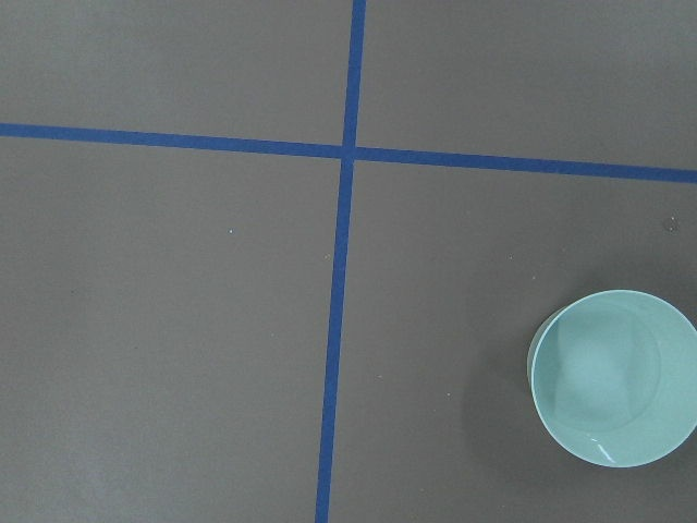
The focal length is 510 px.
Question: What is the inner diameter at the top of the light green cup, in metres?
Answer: 0.116

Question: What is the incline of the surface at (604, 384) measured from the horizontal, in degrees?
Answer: 5

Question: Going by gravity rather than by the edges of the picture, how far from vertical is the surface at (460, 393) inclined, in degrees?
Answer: 90

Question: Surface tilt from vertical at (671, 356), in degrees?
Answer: 22

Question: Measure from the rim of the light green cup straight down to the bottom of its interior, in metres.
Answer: 0.039

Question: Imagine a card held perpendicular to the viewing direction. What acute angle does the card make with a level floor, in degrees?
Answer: 2

